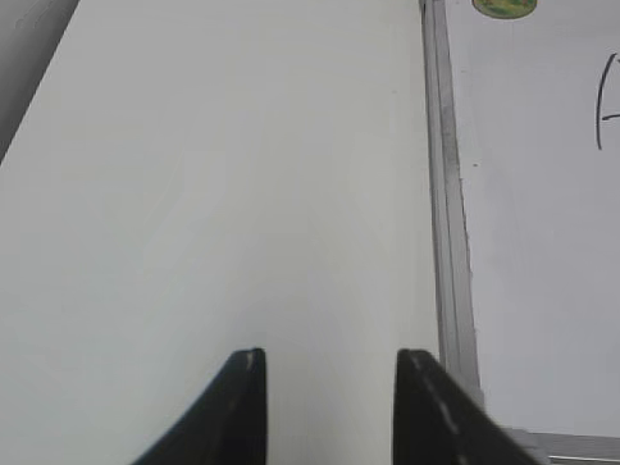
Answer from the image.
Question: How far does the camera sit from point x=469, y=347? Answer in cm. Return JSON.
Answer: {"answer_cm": 36.7}

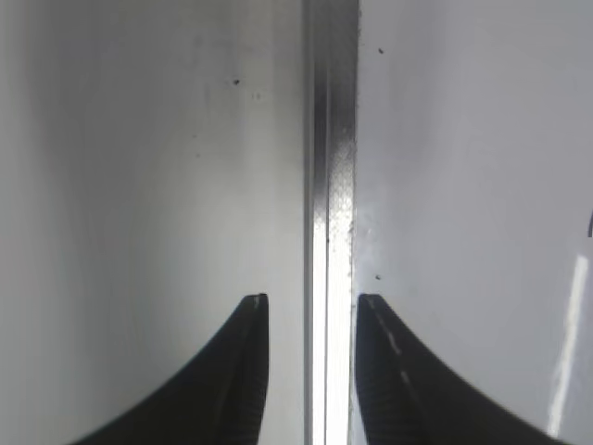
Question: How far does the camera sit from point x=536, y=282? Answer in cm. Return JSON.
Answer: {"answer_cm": 20.1}

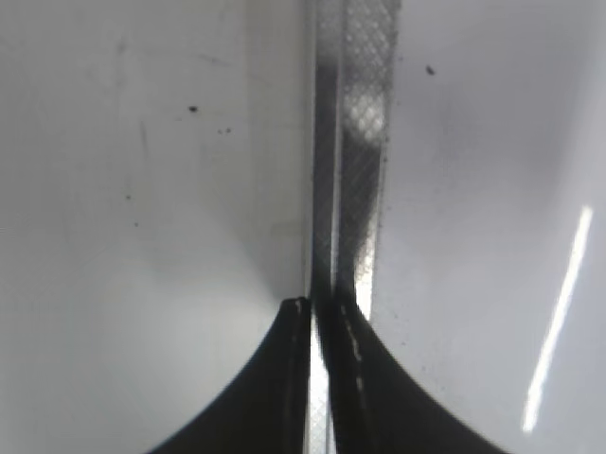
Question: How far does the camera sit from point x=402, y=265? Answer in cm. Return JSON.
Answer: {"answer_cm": 12.2}

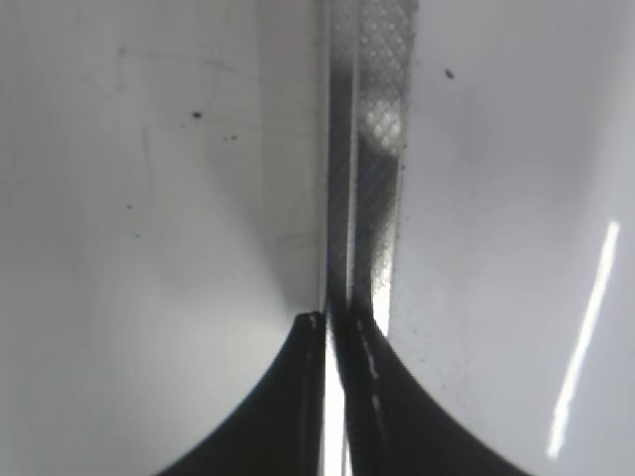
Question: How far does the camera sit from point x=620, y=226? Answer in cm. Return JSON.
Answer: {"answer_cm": 12.0}

